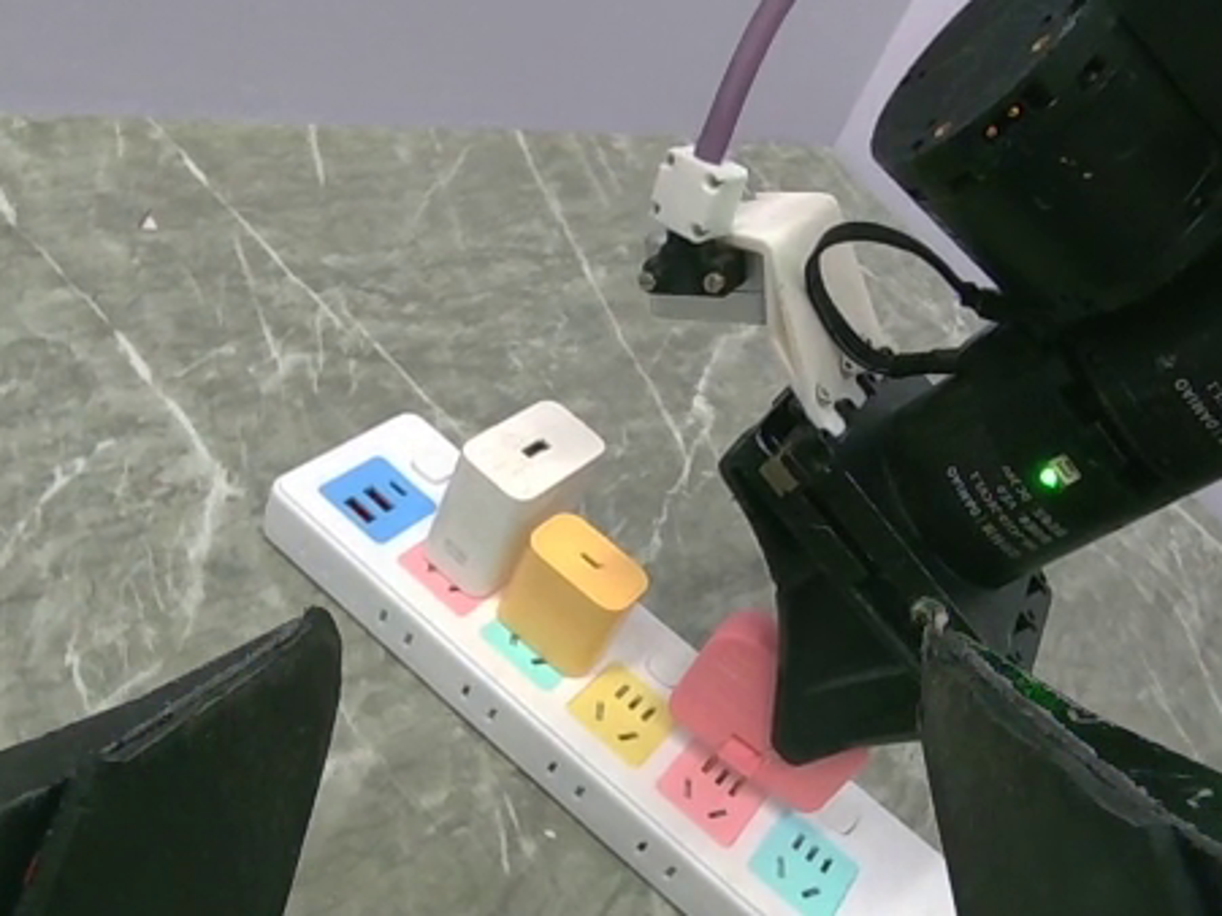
the white adapter at (524, 472) actual length: 7.4 cm
object width the white adapter at (524, 472): 3.7 cm
lens-to-white adapter at (524, 472) distance: 37.0 cm
